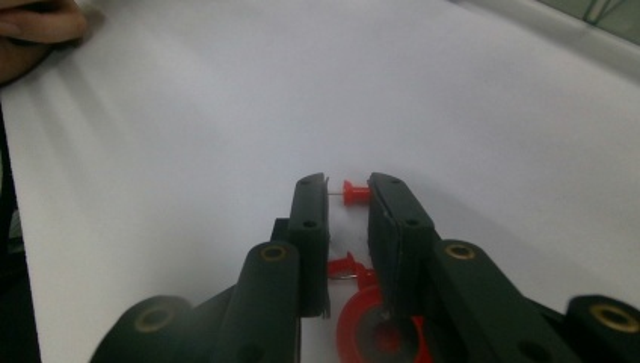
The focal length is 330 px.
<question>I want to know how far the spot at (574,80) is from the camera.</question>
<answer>119 mm.</answer>
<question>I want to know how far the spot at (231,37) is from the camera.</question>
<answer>178 mm.</answer>
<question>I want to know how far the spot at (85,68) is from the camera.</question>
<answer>201 mm.</answer>
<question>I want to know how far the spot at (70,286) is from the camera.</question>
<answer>137 mm.</answer>
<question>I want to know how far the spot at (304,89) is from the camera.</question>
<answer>149 mm.</answer>
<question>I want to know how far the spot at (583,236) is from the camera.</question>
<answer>98 mm.</answer>
